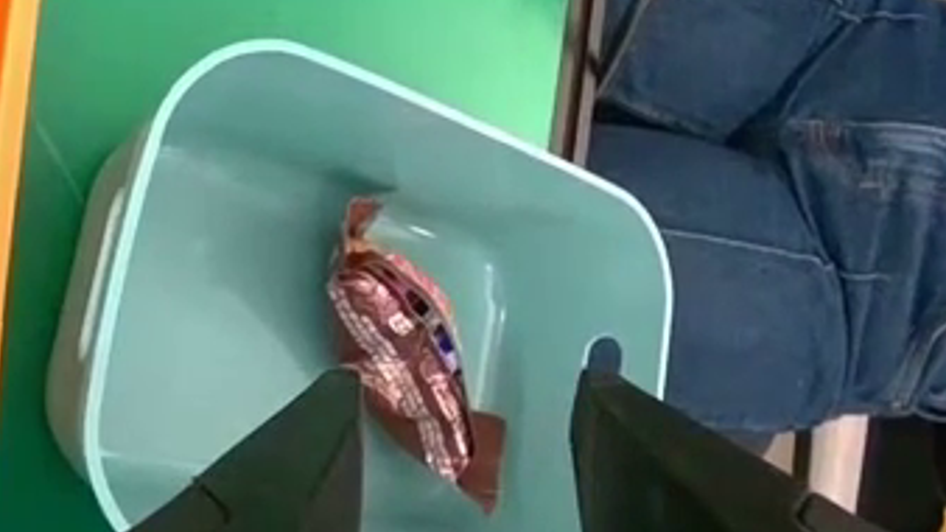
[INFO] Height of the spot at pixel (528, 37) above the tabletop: 0.0cm.
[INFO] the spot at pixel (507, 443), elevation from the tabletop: 1.8cm.
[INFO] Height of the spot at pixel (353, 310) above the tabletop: 2.7cm.
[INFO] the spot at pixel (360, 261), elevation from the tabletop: 2.8cm.
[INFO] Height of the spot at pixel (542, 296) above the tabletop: 2.4cm.
